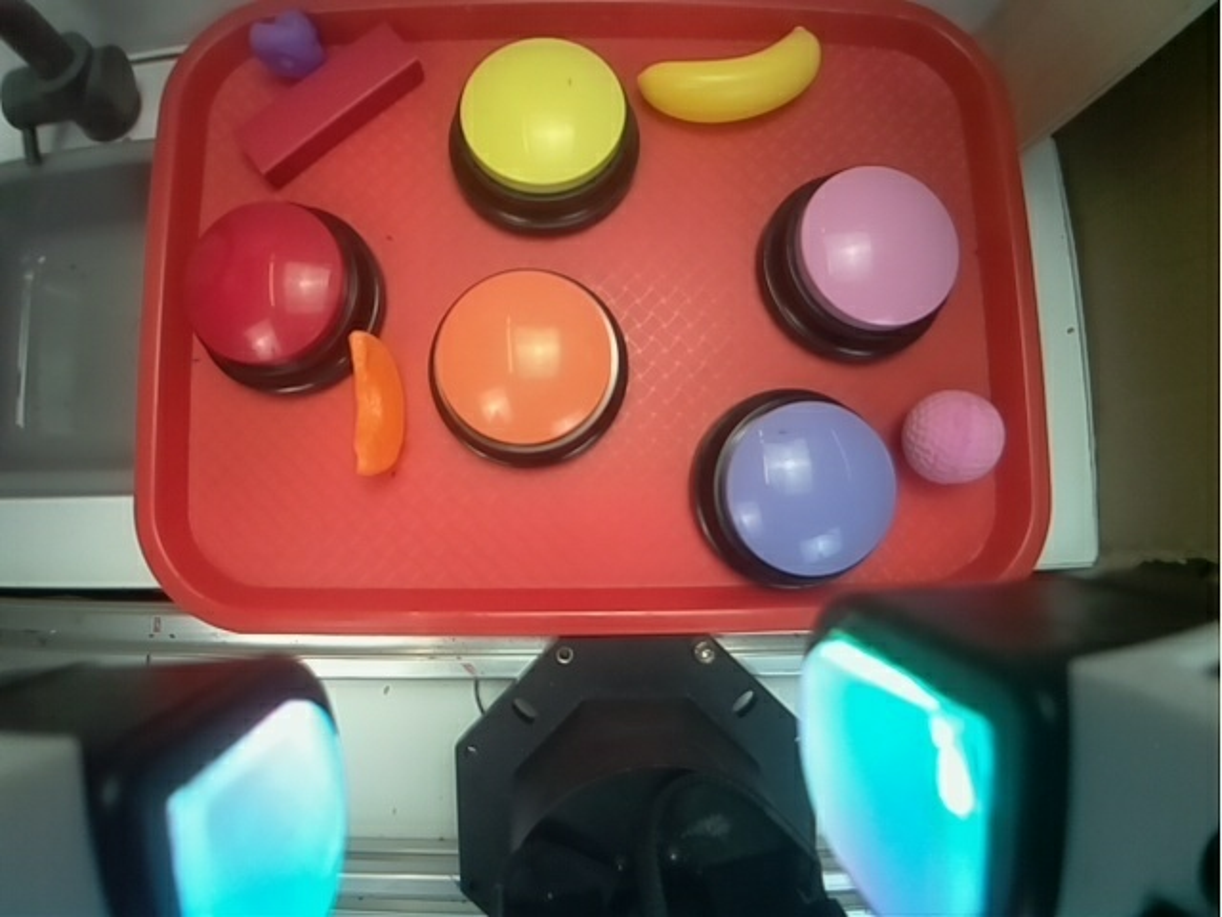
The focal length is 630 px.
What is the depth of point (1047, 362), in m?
0.30
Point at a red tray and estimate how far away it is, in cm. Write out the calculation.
Location: (264, 535)
Edges: (144, 317), (1035, 317)
Span in the image = 1035 - 144 = 891 px
Actual span: about 40.8 cm
Depth = focal length * actual span / span in the image = 630 * 40.8 / 891 = 28.8 cm
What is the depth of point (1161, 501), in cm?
26.8
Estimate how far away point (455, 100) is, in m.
0.29
